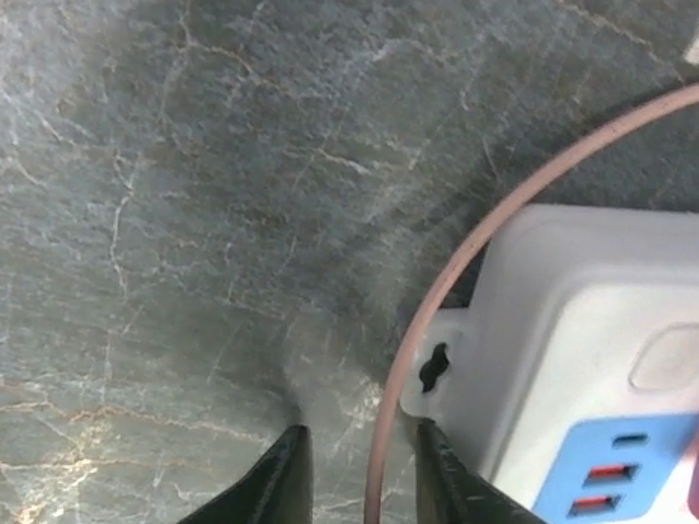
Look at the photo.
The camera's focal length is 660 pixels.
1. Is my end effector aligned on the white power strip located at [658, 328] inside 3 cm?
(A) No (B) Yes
(A)
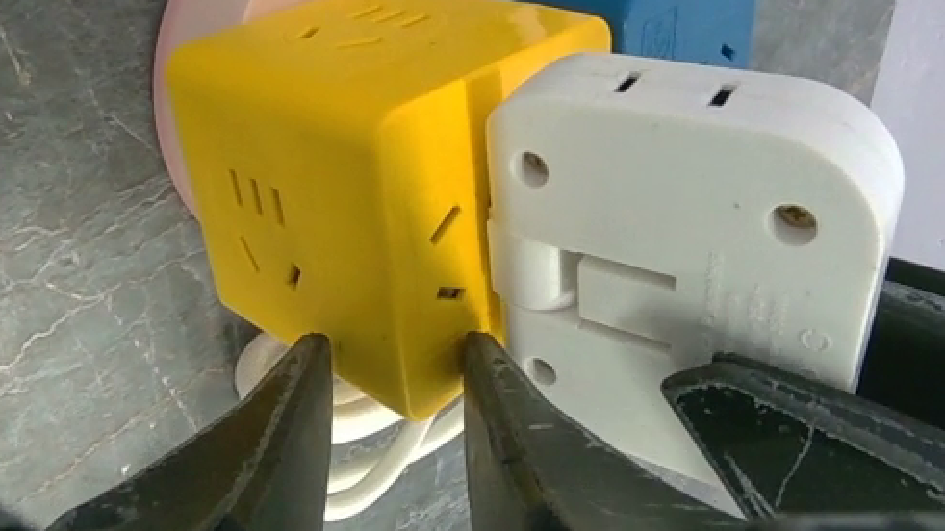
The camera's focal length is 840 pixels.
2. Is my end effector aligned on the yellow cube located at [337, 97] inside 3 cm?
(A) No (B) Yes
(A)
